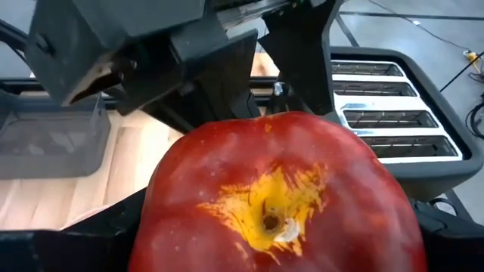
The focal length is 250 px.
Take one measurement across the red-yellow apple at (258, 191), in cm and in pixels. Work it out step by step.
Actual size ≈ 7.0 cm
Opposite edges: (147, 191), (403, 191)
Apparent size = 403 - 147 = 256 px
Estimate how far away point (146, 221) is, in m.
0.063
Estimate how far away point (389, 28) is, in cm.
242.4
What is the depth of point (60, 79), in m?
0.071
